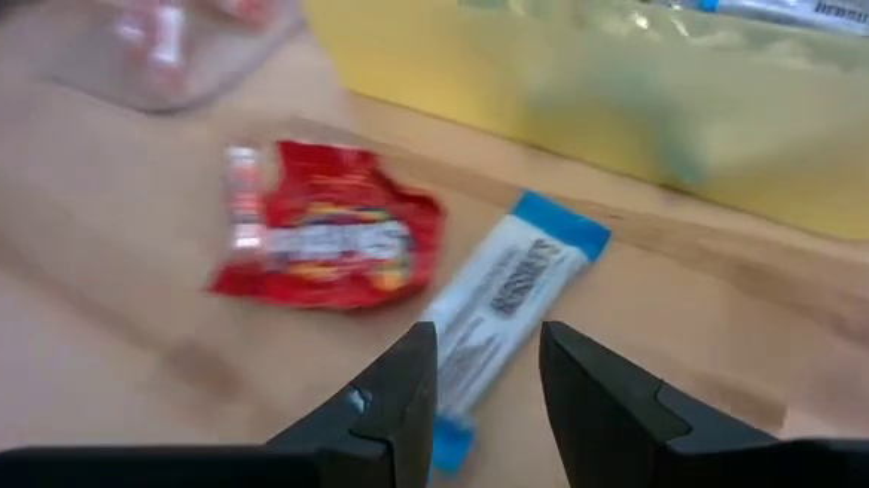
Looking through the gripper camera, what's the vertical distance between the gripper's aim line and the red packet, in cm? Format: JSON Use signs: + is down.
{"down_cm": -0.4}
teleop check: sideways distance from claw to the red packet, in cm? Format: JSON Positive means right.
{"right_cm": -5.6}
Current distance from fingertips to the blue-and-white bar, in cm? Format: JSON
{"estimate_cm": 3.8}
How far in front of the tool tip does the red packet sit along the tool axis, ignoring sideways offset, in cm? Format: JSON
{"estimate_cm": 7.3}
